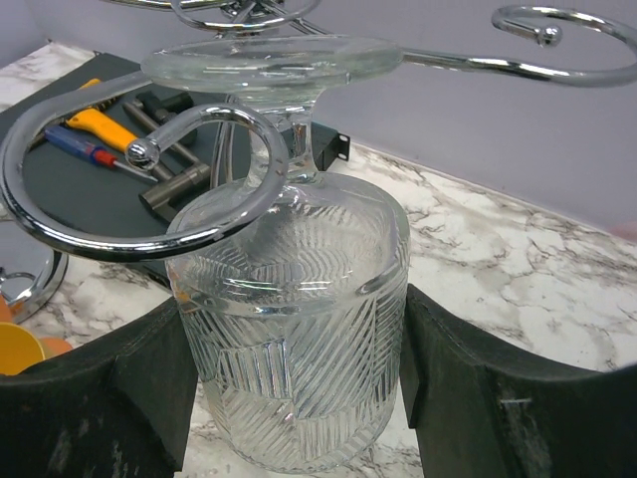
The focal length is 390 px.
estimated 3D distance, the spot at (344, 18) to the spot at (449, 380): 0.484m
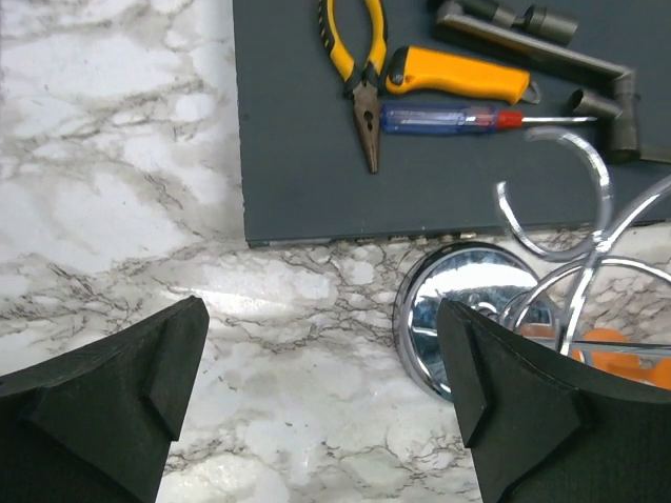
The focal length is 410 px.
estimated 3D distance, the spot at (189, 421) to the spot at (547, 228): 0.358m
